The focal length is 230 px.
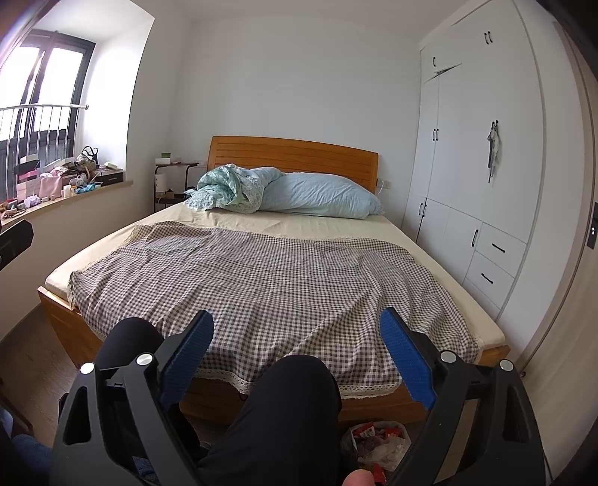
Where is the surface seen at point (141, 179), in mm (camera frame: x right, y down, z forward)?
(-1500, -662, 1774)

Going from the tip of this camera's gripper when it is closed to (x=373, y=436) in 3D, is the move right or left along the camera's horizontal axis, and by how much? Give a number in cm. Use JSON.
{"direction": "right", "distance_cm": 21.8}

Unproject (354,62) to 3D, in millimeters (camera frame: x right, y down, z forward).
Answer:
(603, -1963, 1789)

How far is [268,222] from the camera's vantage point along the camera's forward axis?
139.1 centimetres

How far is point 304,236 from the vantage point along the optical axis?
122.6 centimetres

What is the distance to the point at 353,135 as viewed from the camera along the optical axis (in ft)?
6.89

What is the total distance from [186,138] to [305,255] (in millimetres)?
2077

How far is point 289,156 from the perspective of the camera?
2.13 m

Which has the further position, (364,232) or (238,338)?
(364,232)

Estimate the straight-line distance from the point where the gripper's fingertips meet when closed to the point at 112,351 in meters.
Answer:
0.37

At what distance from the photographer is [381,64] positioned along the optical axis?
1.78 m

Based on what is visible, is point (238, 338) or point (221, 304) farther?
point (221, 304)

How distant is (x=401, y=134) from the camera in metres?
2.06

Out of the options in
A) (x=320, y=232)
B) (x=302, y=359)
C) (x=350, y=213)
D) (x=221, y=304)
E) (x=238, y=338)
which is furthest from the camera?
(x=350, y=213)

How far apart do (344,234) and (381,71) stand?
1.99 m

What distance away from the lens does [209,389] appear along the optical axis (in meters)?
0.45

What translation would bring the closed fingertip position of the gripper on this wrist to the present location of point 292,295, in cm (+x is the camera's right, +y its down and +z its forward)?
(-1.7, 10.6, 55.3)

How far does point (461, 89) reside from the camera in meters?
1.15

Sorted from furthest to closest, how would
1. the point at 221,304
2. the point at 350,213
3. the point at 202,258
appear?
1. the point at 350,213
2. the point at 202,258
3. the point at 221,304

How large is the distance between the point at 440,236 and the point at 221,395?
187.3 centimetres

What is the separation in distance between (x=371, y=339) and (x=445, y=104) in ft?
6.91

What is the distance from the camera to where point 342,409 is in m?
0.51

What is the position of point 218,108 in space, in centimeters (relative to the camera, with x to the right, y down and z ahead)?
(-83.5, -146.7, 200.0)

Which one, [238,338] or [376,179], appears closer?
[238,338]

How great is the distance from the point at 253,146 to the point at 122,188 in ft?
4.37

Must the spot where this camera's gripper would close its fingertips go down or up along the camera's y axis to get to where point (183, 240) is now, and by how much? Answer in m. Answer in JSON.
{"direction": "up", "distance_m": 0.067}

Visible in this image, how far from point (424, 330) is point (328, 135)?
6.863ft
